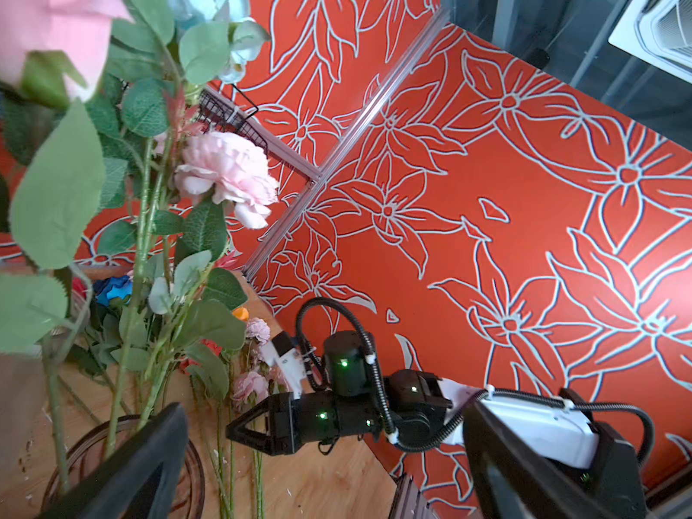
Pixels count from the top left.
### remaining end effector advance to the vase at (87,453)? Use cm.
about 5.9cm

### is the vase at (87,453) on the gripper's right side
no

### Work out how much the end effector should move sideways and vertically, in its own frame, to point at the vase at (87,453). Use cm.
15.8cm left, 11.6cm down

